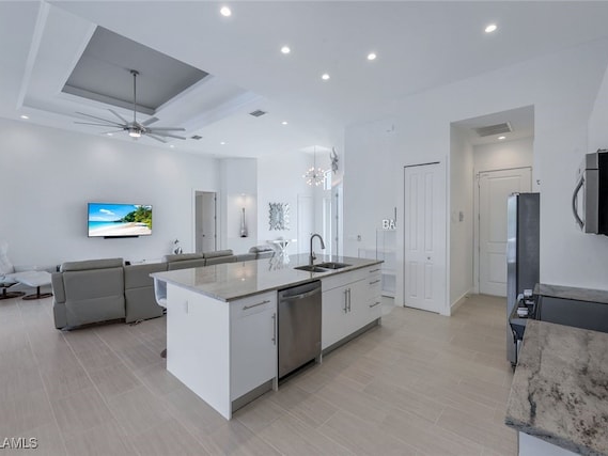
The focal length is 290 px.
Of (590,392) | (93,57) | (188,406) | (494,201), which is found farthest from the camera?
(494,201)

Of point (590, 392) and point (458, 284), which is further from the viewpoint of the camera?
point (458, 284)

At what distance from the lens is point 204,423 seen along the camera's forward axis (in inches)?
80.4

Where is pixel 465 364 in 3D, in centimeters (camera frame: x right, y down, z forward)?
(161, 136, 284)

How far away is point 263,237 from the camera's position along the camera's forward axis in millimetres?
9282

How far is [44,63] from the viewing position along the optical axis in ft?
12.6

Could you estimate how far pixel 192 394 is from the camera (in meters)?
2.38

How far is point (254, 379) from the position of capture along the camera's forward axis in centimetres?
226

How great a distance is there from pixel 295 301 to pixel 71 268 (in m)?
3.19

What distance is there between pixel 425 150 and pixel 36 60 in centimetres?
549

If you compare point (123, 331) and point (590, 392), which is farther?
point (123, 331)

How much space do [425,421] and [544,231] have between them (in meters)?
2.41

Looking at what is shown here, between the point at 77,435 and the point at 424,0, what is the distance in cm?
435

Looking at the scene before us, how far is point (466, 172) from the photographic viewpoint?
495cm

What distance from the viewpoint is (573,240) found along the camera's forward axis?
112 inches

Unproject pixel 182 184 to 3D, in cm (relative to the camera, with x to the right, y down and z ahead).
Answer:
(-354, -127, 837)

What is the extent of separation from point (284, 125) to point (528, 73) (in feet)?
13.4

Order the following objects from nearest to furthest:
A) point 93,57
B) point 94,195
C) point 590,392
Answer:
point 590,392
point 93,57
point 94,195

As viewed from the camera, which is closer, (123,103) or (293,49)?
(293,49)

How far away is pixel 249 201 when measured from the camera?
30.5ft

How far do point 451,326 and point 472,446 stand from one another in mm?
2237

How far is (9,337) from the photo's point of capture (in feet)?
11.5

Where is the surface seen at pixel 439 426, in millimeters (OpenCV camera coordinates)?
(951, 1391, 1997)
